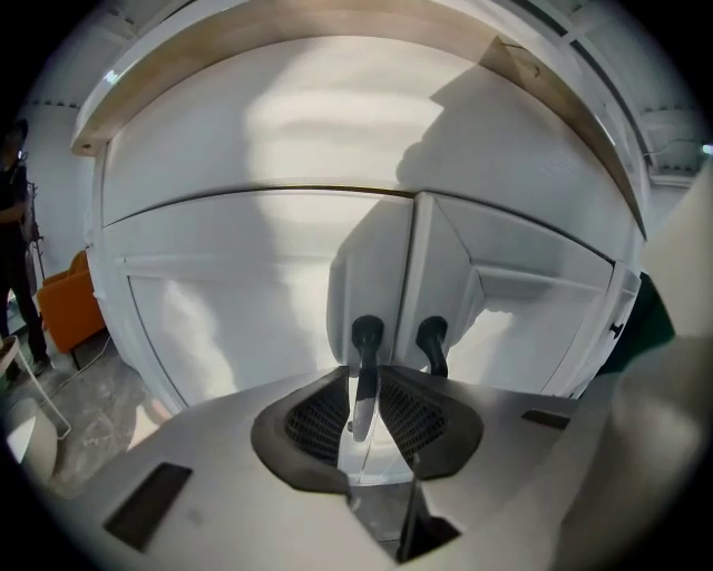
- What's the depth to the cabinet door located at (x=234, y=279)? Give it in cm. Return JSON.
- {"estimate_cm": 9.1}
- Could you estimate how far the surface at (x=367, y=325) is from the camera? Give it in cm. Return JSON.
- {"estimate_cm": 9.7}
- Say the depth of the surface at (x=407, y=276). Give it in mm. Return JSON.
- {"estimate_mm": 92}
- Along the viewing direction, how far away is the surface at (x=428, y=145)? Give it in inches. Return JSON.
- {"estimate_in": 2.6}
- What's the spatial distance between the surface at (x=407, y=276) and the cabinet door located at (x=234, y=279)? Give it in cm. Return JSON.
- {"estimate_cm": 10.4}
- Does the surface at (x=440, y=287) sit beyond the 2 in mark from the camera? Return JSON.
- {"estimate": true}
